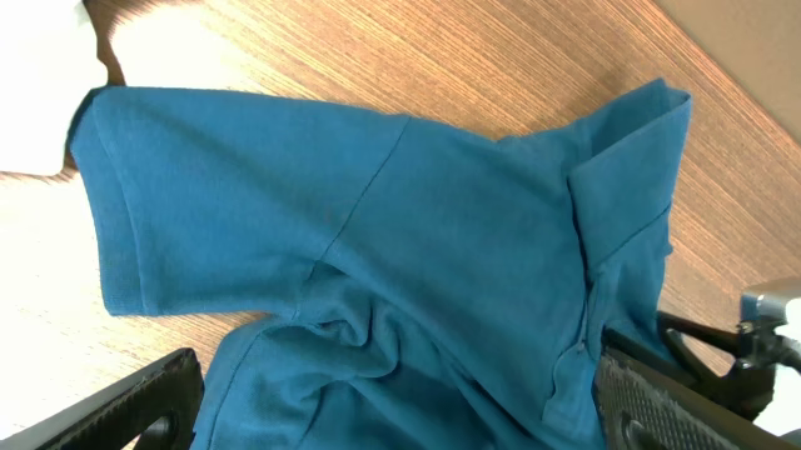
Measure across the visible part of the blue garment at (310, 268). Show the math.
Real size ≈ 37.7 cm
Endpoints: (102, 271), (664, 263)
Size in pixels = √((664 − 102)² + (271 − 263)²) = 562 px
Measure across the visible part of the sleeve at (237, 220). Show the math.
Real size ≈ 13.3 cm
Endpoints: (237, 308), (239, 92)
Size in pixels = √((239 − 237)² + (308 − 92)²) = 216 px
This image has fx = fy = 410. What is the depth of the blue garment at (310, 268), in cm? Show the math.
Distance from the camera = focal length × real size ÷ size in pixels = 410 × 37.7 ÷ 562 = 27.5 cm
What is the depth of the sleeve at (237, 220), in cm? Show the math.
Distance from the camera = focal length × real size ÷ size in pixels = 410 × 13.3 ÷ 216 = 25.2 cm
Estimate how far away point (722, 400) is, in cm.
21.4
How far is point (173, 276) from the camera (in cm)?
23.8
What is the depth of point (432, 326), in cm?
26.9
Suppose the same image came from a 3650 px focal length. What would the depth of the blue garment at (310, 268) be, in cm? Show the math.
Distance from the camera = focal length × real size ÷ size in pixels = 3650 × 37.7 ÷ 562 = 244.8 cm
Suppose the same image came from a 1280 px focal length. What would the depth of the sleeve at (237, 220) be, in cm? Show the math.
Distance from the camera = focal length × real size ÷ size in pixels = 1280 × 13.3 ÷ 216 = 78.8 cm
